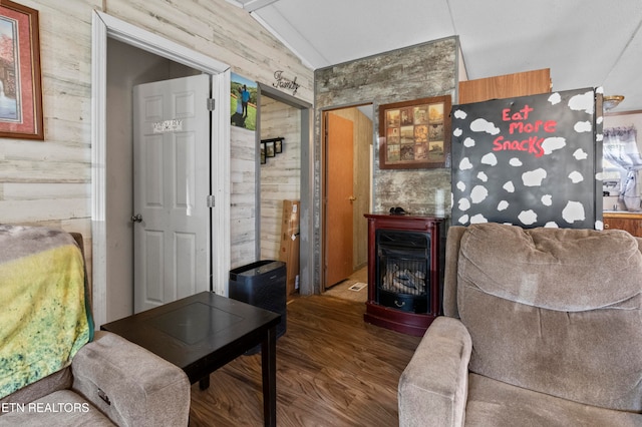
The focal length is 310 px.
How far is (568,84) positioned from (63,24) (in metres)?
5.11

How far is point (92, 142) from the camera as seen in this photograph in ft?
5.74

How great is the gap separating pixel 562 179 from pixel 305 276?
102 inches

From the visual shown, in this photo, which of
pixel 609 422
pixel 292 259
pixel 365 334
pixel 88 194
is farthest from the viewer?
pixel 292 259

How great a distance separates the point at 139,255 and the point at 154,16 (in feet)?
6.03

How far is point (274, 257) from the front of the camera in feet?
12.5

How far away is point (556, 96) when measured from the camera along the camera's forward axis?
6.24 feet

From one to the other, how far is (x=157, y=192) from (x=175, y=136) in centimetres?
49

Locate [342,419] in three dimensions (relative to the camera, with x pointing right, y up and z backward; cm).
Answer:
(11, -109, -165)

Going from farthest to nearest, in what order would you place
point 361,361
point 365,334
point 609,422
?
1. point 365,334
2. point 361,361
3. point 609,422

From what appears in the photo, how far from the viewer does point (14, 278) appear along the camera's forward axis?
43.3 inches

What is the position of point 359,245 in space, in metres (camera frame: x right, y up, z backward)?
(0.60, -0.49, -4.83)

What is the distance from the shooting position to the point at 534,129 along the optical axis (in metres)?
1.97

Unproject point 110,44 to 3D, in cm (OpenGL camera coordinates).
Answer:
(-170, 137, -253)

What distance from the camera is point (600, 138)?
183 centimetres

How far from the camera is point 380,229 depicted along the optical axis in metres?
2.87

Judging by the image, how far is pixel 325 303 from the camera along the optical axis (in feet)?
11.2

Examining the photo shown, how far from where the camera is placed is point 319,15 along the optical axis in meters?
2.68

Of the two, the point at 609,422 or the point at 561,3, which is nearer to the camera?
the point at 609,422

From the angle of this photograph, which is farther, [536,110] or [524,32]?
[524,32]

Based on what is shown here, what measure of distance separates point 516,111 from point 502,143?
0.21 m

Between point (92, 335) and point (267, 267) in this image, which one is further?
point (267, 267)

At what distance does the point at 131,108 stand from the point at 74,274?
1.96 meters
